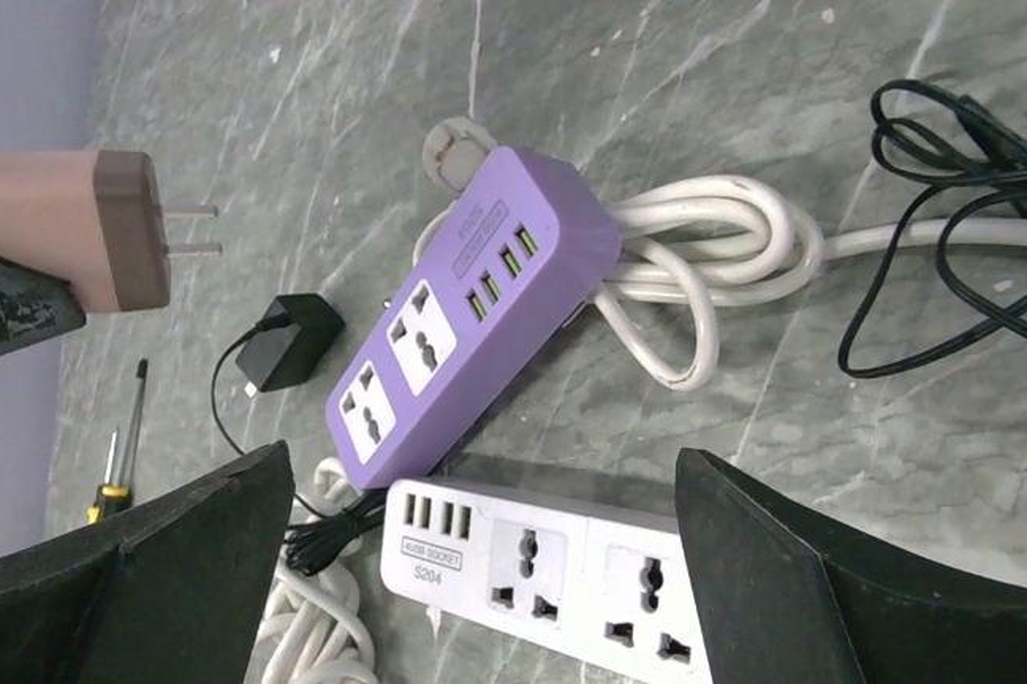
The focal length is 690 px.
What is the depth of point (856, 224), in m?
0.22
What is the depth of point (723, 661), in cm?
11.7
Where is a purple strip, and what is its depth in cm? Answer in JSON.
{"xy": [461, 317], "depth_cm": 24.7}
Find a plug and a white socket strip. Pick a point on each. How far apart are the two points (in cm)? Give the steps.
Plug: at (67, 230), depth ~ 17.9 cm
White socket strip: at (572, 578), depth ~ 23.8 cm
Gap across the image ~ 17.5 cm
Depth gap = 23.8 - 17.9 = 5.9 cm
Total distance = sqrt(gap across the image**2 + depth gap**2) = sqrt(17.5**2 + 5.9**2) = 18.5 cm
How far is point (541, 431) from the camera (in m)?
0.29
